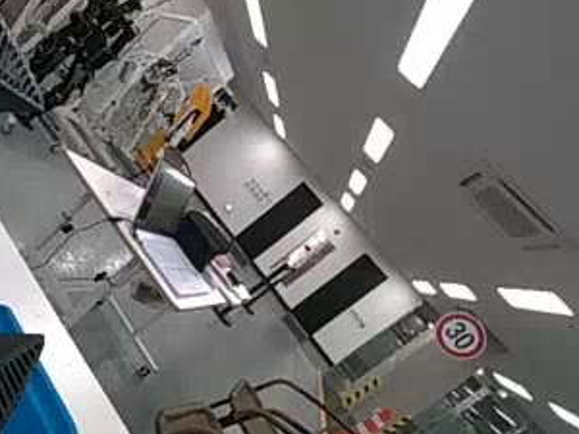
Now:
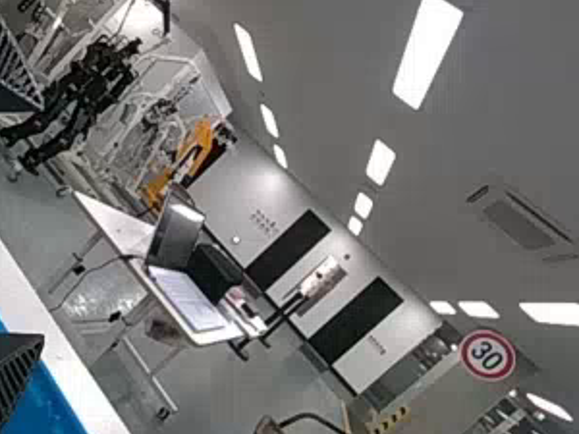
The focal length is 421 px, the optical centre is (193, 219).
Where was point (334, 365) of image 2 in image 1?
[314, 336]
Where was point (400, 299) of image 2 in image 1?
[384, 277]
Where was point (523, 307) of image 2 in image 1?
[501, 292]
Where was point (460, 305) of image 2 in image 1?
[441, 286]
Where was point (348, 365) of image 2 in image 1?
[327, 336]
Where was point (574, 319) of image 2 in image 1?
[546, 306]
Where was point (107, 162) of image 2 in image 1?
[103, 121]
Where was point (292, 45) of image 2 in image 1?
[300, 12]
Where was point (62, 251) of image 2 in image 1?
[51, 209]
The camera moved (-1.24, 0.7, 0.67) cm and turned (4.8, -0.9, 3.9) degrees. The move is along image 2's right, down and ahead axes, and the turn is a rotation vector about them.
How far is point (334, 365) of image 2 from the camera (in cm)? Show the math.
Match in image 1: (314, 336)
Lens distortion: small
Corrected for the turn = (314, 336) rotated by (-4.8, 0.9, -3.9) degrees = (334, 367)
Shift in y = 367 - 365 = 2 px, too small to triangulate
Depth by eye ≈ 870.8 cm
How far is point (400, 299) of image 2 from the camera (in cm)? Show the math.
Match in image 1: (384, 277)
Lens distortion: small
Corrected for the turn = (384, 277) rotated by (-4.8, 0.9, -3.9) degrees = (400, 300)
Shift in y = 300 - 299 = 1 px, too small to triangulate
Depth by eye ≈ 865.6 cm
